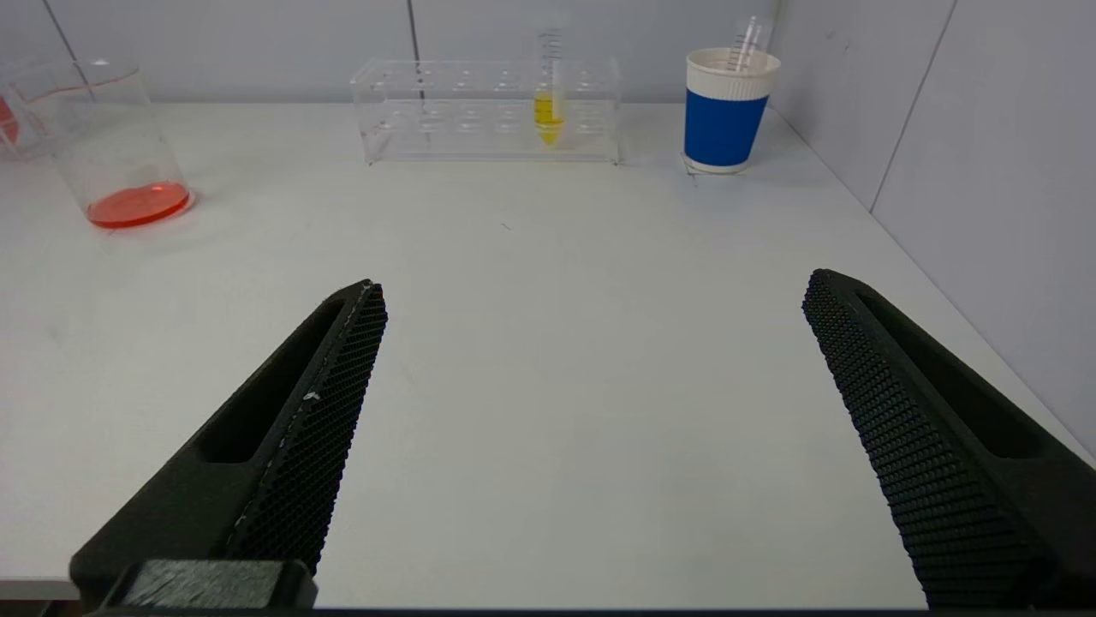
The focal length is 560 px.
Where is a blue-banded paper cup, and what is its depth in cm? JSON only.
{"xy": [729, 92], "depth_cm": 45.0}
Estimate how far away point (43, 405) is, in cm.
28.6
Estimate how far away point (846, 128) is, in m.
0.483
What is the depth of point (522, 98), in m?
0.667
